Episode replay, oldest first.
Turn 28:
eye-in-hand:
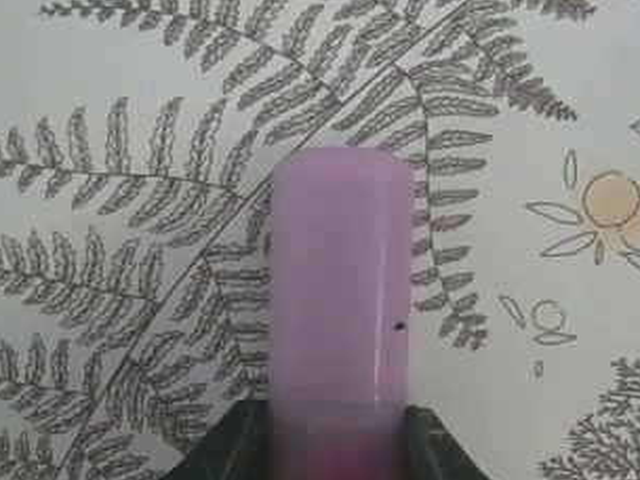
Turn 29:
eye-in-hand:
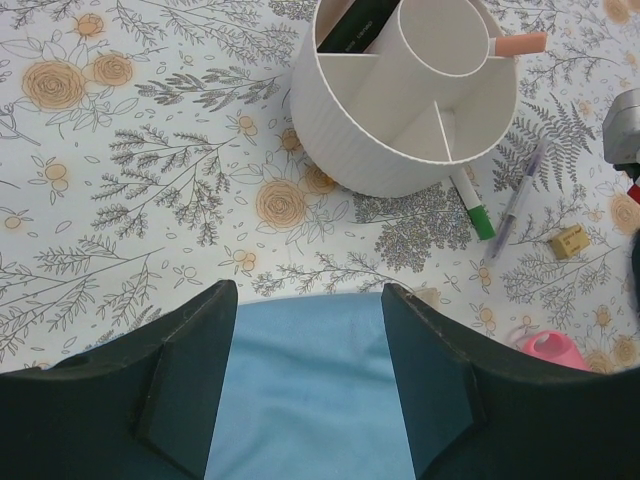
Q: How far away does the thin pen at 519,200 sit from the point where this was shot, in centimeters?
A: 35.8 centimeters.
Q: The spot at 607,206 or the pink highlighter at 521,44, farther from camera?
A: The spot at 607,206.
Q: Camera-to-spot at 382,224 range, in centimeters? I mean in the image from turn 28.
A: 13.8 centimeters.
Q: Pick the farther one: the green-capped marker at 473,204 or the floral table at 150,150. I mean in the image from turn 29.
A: The green-capped marker.
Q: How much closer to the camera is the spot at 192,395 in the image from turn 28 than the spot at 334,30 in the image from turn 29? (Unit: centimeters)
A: 9.9 centimeters.
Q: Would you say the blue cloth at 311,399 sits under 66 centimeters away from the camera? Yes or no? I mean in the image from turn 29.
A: Yes.
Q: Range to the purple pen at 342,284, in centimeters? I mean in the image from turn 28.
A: 13.6 centimeters.
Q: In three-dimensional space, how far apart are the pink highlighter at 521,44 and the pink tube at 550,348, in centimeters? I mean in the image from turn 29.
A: 22.9 centimeters.
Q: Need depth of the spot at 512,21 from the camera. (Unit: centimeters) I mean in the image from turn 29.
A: 41.7 centimeters.
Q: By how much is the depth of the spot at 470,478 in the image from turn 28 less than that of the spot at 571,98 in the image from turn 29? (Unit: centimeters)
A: 31.6 centimeters.
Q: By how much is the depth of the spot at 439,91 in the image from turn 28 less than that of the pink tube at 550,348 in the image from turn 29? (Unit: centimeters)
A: 15.8 centimeters.
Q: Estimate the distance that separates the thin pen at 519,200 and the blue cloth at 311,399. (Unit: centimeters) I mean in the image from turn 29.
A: 25.7 centimeters.
